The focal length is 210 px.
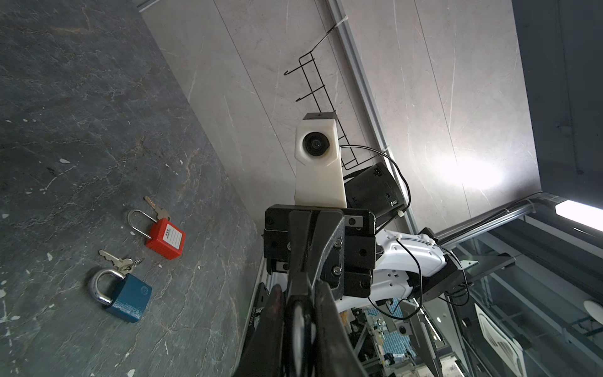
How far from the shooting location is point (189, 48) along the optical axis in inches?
23.91

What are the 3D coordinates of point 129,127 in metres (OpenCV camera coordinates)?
(-0.284, -0.079, 0.348)

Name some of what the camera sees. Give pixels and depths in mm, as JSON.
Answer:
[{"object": "plain key", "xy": [156, 208], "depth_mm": 332}]

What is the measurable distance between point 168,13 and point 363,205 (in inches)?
28.26

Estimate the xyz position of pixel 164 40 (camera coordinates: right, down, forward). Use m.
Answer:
(-0.387, -0.367, 0.597)

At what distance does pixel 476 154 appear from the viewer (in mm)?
697

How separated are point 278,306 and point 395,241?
1.099ft

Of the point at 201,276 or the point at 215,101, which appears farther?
the point at 215,101

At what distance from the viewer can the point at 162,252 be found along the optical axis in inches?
11.96

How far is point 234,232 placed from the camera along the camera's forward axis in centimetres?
53.5

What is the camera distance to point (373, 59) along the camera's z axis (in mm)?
620

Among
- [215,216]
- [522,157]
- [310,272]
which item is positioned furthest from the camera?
[522,157]

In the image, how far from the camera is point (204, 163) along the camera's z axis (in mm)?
534

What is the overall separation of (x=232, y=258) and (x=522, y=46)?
0.981 m

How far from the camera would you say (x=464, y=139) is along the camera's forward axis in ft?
2.245

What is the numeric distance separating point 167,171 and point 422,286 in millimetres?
535

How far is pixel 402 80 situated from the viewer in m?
0.637

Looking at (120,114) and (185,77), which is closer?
(120,114)
